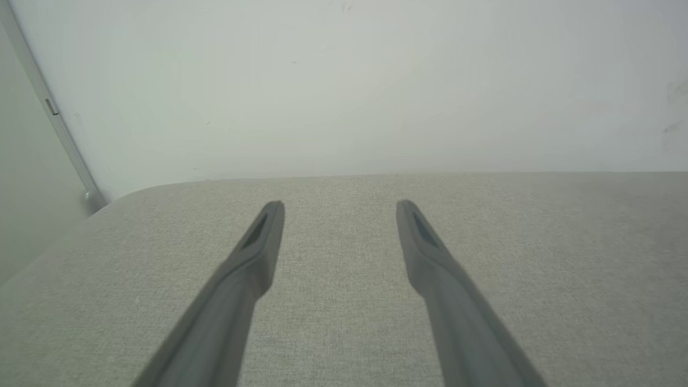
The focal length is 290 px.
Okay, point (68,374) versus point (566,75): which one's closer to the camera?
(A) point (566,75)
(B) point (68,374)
B
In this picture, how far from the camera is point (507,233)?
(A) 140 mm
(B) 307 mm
B
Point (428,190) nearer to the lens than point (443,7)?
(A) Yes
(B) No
A
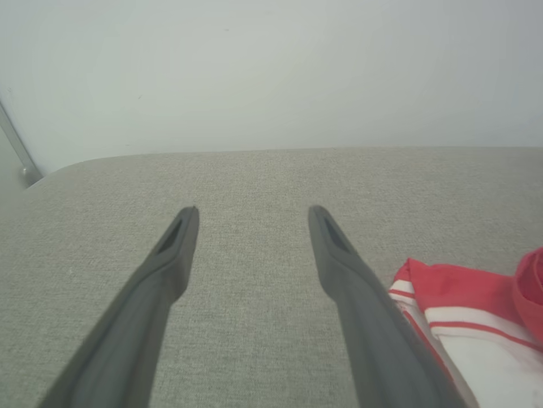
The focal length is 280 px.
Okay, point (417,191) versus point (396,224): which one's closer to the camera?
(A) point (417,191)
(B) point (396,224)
B
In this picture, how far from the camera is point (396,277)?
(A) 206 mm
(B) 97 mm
A
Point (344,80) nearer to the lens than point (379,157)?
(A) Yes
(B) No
B
